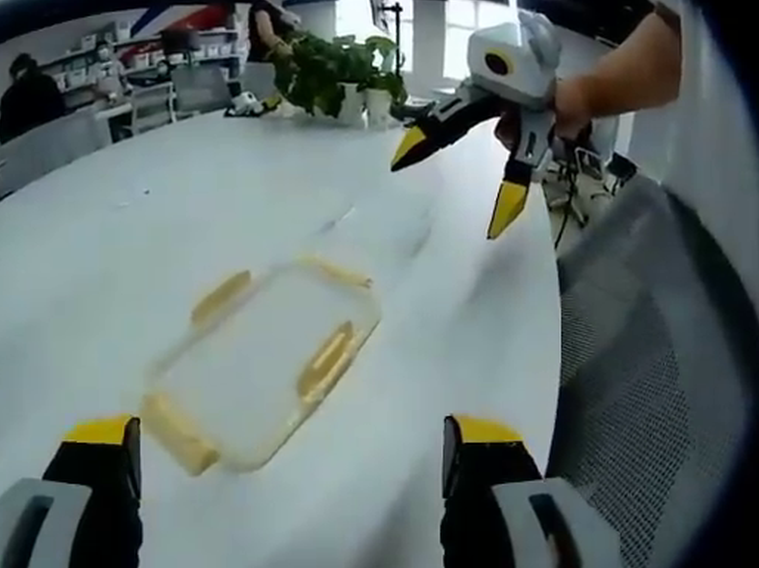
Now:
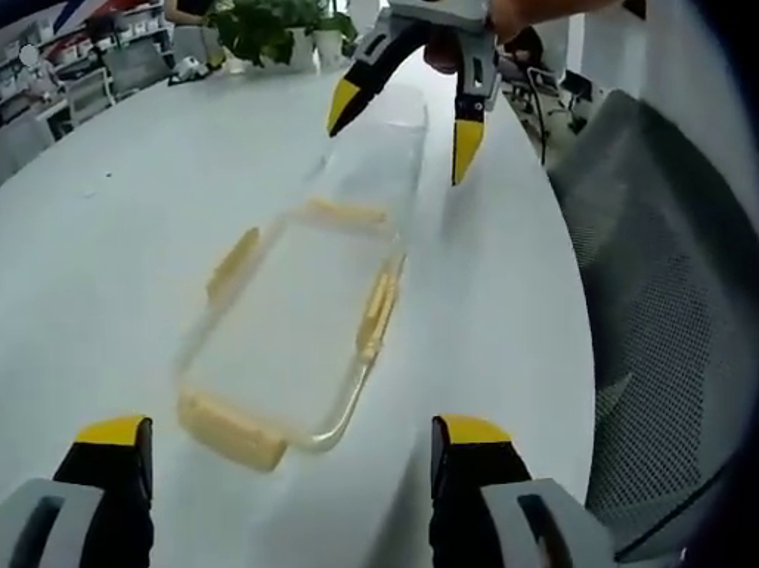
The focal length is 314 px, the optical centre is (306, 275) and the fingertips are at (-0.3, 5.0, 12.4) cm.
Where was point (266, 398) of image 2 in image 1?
[213, 415]
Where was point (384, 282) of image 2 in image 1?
[339, 341]
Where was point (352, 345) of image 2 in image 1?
[293, 391]
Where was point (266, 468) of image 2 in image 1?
[194, 472]
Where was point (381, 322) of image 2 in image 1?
[331, 375]
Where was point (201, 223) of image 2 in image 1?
[210, 255]
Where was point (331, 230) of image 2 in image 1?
[319, 285]
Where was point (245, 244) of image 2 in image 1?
[235, 283]
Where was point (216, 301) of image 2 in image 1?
[199, 325]
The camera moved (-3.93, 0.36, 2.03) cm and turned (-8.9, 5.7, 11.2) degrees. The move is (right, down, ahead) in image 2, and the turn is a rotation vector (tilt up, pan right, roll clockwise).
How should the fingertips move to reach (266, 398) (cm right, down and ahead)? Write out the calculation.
Match in image 1: (213, 415)
Lens distortion: too large to triangulate
Depth by eye ≈ 16.4 cm
Right of the camera ≈ -2.2 cm
Down from the camera ≈ 6.9 cm
Offset = (right, down, depth) − fingertips = (-2.2, 6.9, 16.4) − (-0.3, 5.0, 12.4) = (-1.9, 1.9, 4.0) cm
If I closed now, would that point be between the fingertips? no
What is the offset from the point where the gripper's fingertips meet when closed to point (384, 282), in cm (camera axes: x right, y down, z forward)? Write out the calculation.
Match in image 1: (339, 341)
Lens distortion: small
Without the rotation = (339, 341) rotated by (8.9, -5.7, -11.2) degrees = (315, 287)
Shift in x = 315 − 384 = -69 px
Pixels from centre = 315 − 306 = 9 px
Depth = (focal length × move right − pixels from centre × move ahead) / shift = (314 × (-3.93) − 9 × 2.03) / (-69) = (-1234.02 − 18.27) / (-69) = -1252.29 / (-69) = 18.1 cm
Right of the camera = (x − centre x) × depth / focal length = (384 − 306) × 18.1 / 314 = 4.5 cm
Down from the camera = (y − centre y) × depth / focal length = (282 − 275) × 18.1 / 314 = 0.4 cm
Offset = (right, down, depth) − fingertips = (4.5, 0.4, 18.1) − (-0.3, 5.0, 12.4) = (4.8, -4.6, 5.7) cm
If I closed now, would that point be between the fingertips? no
